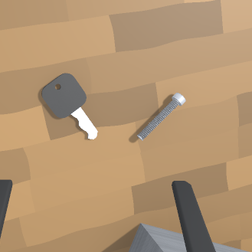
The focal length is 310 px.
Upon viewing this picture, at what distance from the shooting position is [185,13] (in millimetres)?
229

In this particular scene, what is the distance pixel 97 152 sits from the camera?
0.23 meters

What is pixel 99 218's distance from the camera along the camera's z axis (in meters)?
0.24

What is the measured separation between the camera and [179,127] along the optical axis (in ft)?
0.81

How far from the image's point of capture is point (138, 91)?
0.23m

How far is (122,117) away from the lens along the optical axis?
228 mm

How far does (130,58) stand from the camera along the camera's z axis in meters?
0.22

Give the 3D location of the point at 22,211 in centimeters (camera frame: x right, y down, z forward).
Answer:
(-7.4, 6.2, 21.5)

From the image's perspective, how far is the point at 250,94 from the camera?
0.26 meters

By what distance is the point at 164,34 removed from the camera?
0.742ft

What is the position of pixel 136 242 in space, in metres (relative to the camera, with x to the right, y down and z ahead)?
(0.008, 0.091, 0.247)
